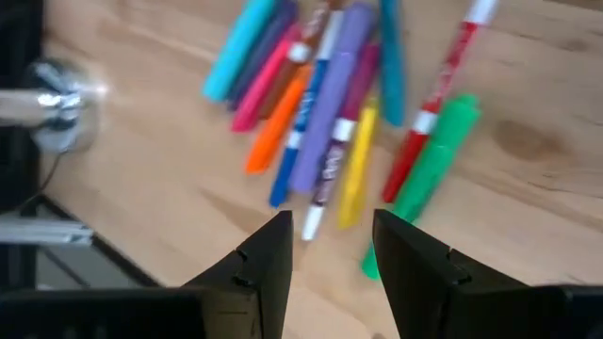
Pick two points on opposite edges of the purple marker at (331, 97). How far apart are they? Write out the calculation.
Real size ≈ 1.4 cm
Endpoints: (320, 93), (342, 101)
Size in the image = √((342 − 320)² + (101 − 93)²) = 23 px
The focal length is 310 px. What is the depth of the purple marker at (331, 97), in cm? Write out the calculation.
Distance = focal length × real size ÷ size in the image = 310 × 1.4 ÷ 23 = 18.9 cm
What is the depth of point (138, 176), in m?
0.295
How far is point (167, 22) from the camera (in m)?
0.247
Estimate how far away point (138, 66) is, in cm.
26.9
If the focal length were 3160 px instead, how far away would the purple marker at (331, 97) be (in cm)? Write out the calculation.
Distance = focal length × real size ÷ size in the image = 3160 × 1.4 ÷ 23 = 192.3 cm
